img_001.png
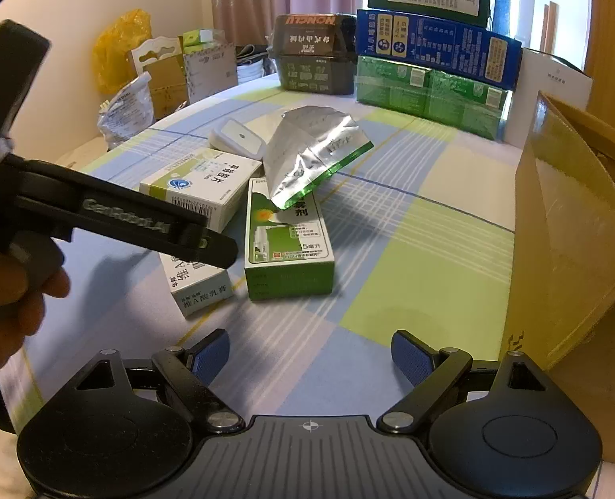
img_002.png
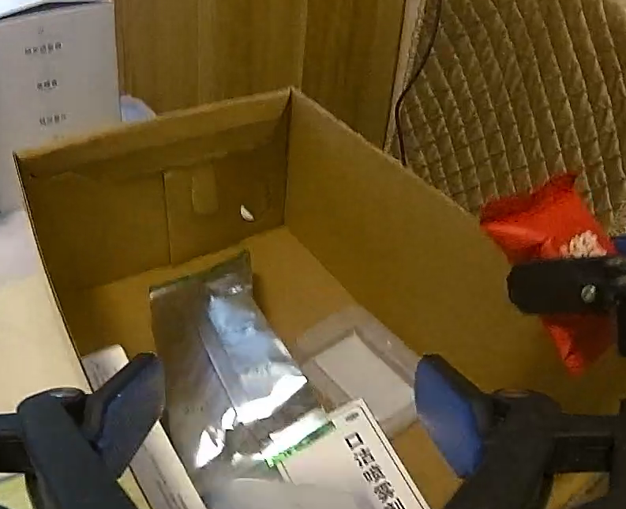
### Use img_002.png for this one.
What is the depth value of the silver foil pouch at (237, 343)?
32.2 centimetres.

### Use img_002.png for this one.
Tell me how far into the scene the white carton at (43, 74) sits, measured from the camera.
43.8 centimetres.

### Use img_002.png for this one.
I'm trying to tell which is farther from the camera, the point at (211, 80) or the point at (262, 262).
The point at (211, 80).

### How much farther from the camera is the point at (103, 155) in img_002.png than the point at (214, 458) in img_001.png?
32.1 centimetres.

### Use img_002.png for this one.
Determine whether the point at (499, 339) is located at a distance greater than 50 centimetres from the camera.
Nope.

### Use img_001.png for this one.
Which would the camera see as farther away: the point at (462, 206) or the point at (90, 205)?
The point at (462, 206).

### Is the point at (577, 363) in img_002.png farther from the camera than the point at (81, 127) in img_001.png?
Nope.

